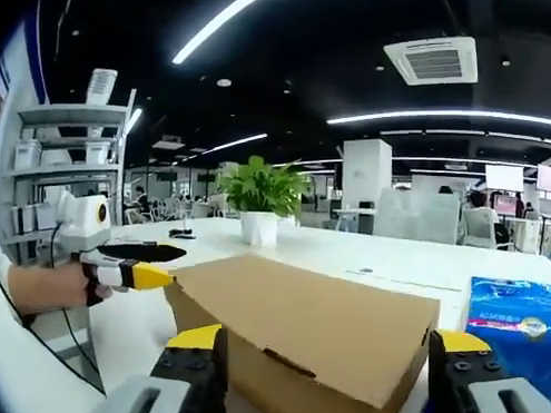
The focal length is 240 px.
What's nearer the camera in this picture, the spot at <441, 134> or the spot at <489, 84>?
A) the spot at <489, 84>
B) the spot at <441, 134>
A
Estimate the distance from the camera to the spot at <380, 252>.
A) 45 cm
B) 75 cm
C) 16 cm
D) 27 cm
B
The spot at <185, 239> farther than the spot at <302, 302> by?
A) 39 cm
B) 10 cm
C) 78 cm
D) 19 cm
C
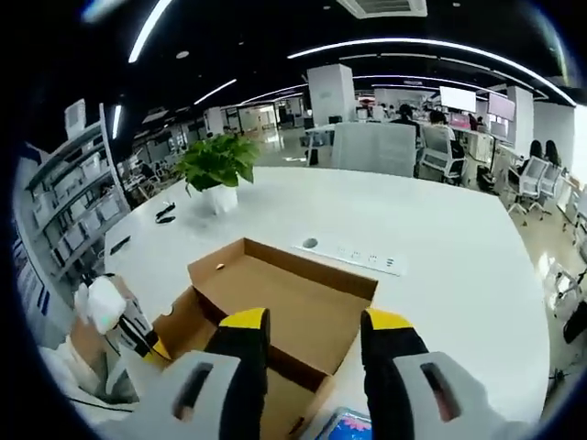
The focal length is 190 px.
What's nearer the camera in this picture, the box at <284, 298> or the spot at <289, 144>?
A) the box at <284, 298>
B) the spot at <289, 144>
A
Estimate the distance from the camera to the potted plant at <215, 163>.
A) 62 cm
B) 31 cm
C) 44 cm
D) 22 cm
A
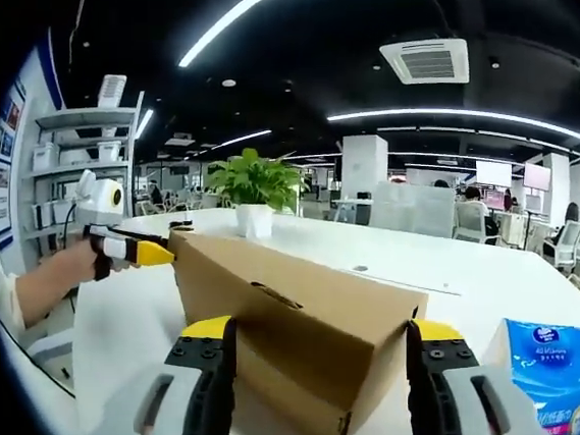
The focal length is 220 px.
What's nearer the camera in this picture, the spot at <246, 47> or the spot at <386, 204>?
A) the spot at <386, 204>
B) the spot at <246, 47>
A
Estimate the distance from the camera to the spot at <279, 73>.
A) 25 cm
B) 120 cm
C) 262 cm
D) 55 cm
C
